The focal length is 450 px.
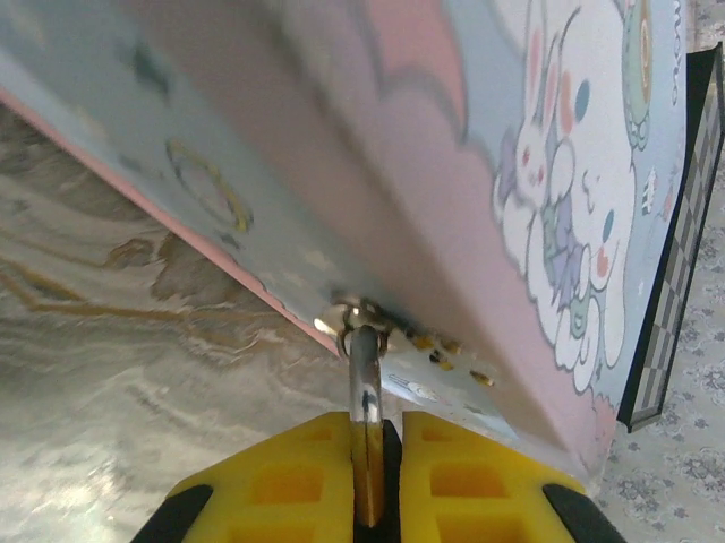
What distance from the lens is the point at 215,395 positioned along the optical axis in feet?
0.398

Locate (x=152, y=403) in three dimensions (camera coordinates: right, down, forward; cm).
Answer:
(-5.3, 3.2, 10.8)

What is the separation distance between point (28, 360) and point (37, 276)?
17mm

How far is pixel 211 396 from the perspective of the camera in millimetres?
120

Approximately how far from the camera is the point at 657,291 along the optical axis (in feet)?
1.253

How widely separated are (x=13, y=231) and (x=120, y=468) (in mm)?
60

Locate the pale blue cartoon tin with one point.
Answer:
(532, 204)

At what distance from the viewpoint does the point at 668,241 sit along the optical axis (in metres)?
0.385

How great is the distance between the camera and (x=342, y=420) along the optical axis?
8.5cm

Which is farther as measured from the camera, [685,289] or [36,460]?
[685,289]

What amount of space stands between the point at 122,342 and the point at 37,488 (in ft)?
0.110

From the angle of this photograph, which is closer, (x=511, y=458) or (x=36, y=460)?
(x=511, y=458)

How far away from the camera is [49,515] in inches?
3.76

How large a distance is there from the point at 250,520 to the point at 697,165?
19.77 inches

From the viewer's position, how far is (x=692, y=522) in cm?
53.7

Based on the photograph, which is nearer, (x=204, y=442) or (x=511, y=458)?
(x=511, y=458)

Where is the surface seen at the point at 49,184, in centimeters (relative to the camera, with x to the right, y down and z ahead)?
(-6.2, -1.7, 8.6)

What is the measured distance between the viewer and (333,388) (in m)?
0.156
